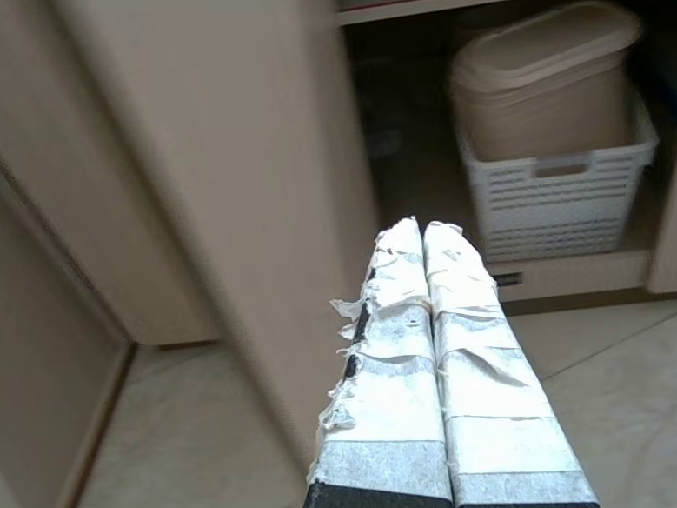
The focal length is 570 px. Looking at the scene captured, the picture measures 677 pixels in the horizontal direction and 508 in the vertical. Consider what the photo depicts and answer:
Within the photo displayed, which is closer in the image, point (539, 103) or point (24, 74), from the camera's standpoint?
point (24, 74)

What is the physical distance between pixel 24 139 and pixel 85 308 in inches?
12.22

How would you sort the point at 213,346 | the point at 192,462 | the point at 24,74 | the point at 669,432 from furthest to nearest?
the point at 213,346, the point at 192,462, the point at 669,432, the point at 24,74

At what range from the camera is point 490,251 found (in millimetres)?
900

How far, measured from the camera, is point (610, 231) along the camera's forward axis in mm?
852

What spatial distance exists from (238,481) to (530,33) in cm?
74.0

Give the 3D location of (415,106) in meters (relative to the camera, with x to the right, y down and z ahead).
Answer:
(0.175, -0.328, 1.260)

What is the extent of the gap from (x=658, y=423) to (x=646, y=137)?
393 millimetres

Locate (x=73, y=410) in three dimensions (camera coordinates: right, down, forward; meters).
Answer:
(-0.385, 0.228, 0.836)

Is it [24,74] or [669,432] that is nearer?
[24,74]

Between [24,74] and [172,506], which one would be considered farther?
[172,506]

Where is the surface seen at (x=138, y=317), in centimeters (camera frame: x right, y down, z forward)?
(-31.6, 10.2, 91.6)

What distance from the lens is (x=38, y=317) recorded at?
791mm

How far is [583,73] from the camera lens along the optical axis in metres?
0.717

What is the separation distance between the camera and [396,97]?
1.293 meters

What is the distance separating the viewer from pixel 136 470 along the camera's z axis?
2.740 ft

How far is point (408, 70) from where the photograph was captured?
1.311 m

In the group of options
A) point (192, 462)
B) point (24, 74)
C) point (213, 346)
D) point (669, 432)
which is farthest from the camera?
point (213, 346)

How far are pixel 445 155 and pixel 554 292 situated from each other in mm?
374

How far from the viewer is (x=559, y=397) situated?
794mm

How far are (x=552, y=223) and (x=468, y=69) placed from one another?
269mm

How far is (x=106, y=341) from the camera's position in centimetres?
94.5

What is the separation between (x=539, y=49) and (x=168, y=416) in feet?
2.514
